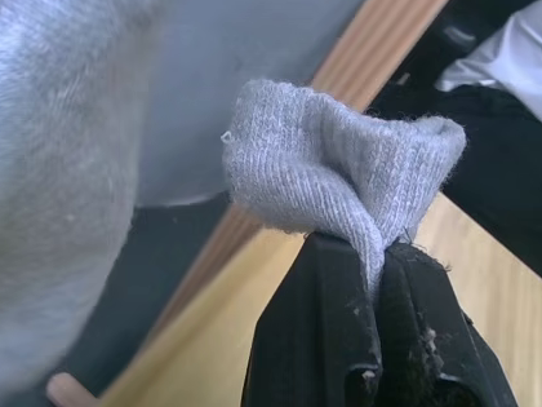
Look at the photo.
Input: Relative to the camera, is the spot at (441,172) nearer than the spot at (404,305)?
Output: no
Input: depth from camera for the spot at (399,186)
[centimeters] Roughly is fine.
Output: about 9 centimetres
Input: How far would I have to move to get from the spot at (404,305) to the spot at (524,100) in a straight line? [centimeters] Roughly is fine.
Output: about 94 centimetres
Input: In terms of distance to the camera, which is greater: the spot at (524,100) or the spot at (291,275)?
Output: the spot at (524,100)
